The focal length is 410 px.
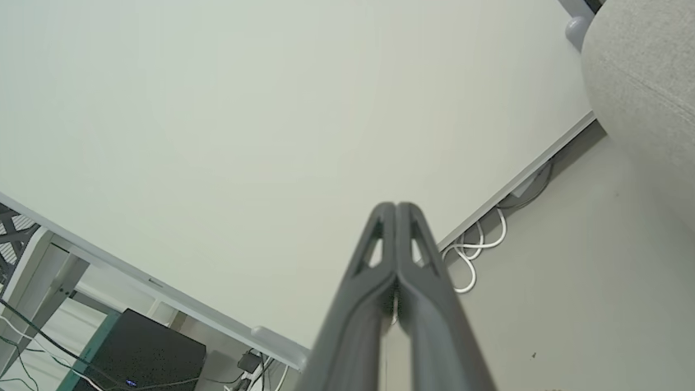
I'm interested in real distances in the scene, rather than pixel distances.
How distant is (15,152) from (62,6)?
315mm

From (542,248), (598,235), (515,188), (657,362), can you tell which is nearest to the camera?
(657,362)

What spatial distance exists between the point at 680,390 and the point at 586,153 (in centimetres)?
48.3

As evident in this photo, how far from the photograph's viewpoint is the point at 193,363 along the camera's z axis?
2189 millimetres

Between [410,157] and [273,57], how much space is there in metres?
0.304

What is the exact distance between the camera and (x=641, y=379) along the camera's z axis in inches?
18.18

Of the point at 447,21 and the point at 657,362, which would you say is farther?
the point at 447,21

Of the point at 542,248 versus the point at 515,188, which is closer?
the point at 542,248

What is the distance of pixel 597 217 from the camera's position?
66.0cm

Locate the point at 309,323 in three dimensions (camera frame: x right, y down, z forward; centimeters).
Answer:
(-9.3, 32.0, 102.4)

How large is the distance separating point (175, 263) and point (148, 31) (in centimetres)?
49.2

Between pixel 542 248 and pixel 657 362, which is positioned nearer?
pixel 657 362

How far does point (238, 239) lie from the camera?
0.900 m

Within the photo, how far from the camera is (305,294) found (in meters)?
0.976

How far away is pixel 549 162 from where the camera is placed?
838 millimetres

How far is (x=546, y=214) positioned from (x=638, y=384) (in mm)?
370

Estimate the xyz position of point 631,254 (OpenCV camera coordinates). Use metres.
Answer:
(0.437, 0.092, 0.569)

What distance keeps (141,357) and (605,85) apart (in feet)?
7.267

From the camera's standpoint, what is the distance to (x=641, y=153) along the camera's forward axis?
0.324 meters

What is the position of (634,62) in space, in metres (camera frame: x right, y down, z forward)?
(0.238, -0.111, 0.305)

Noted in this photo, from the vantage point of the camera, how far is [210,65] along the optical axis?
2.325 ft

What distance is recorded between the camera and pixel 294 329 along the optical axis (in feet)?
3.418

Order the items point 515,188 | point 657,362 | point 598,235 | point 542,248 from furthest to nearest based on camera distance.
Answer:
point 515,188
point 542,248
point 598,235
point 657,362
